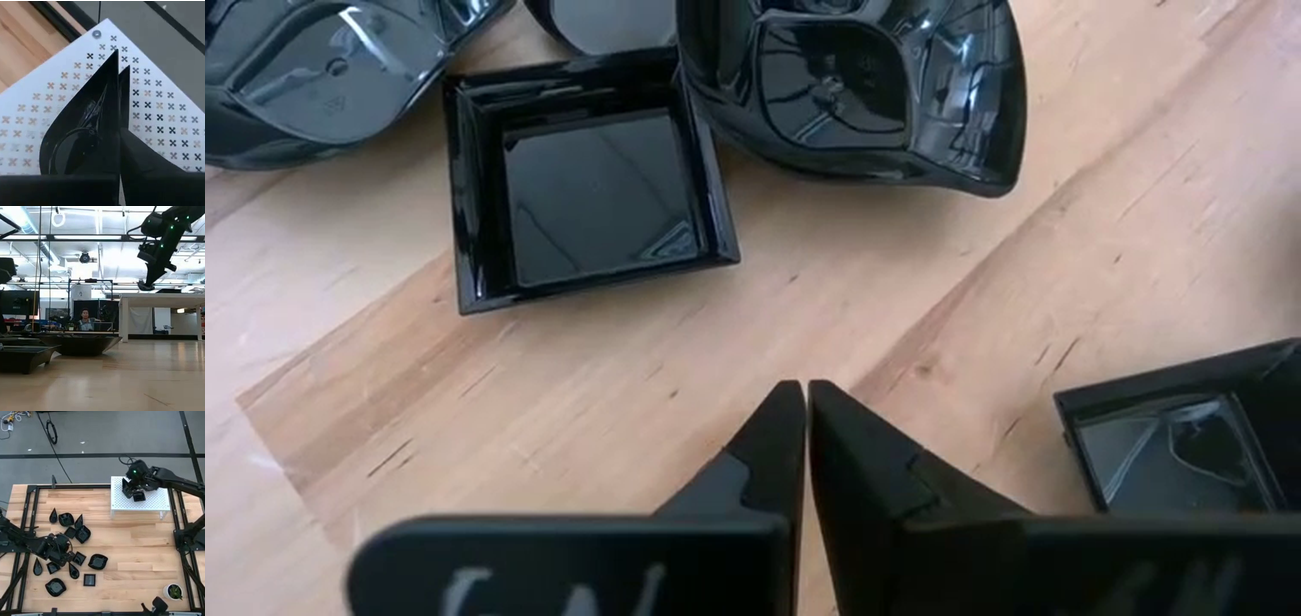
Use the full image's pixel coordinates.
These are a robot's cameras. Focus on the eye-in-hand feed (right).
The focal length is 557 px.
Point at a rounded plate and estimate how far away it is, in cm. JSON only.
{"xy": [857, 86], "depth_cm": 15.6}
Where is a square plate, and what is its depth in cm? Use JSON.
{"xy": [591, 172], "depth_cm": 14.5}
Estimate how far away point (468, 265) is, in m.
0.125
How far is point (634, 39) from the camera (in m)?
0.158
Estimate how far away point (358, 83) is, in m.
0.148
